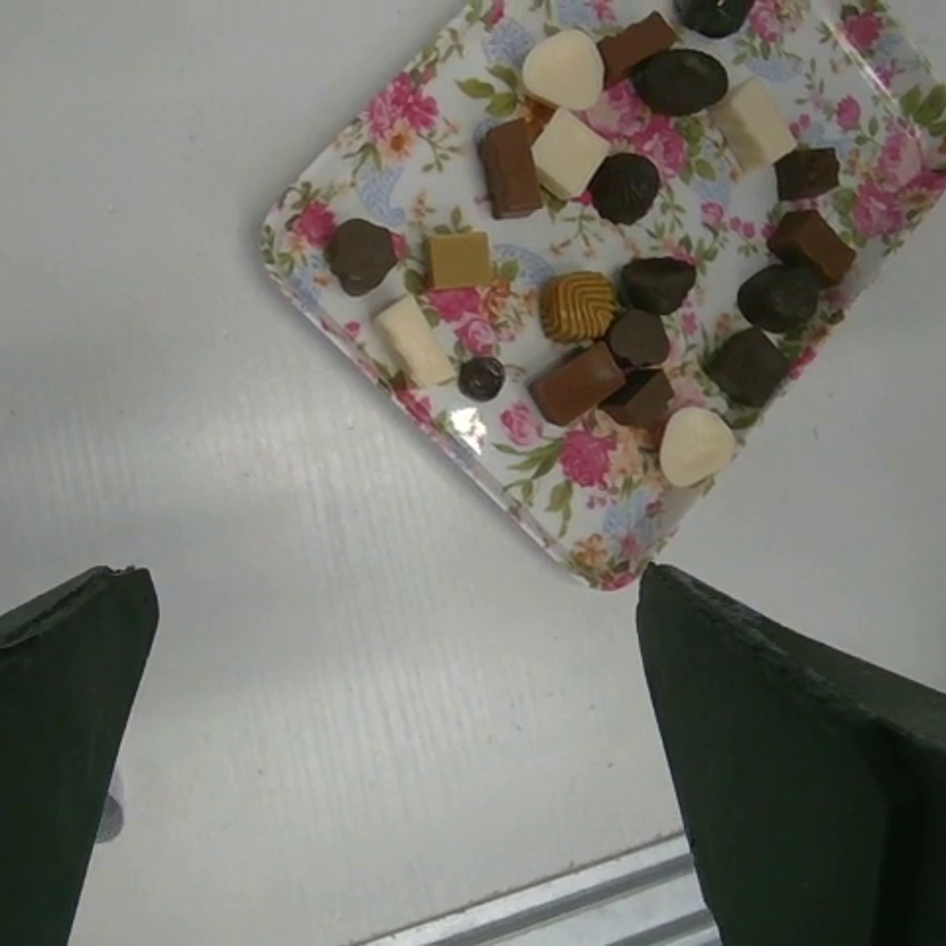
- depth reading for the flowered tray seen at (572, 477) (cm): 36.6
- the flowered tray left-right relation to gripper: right
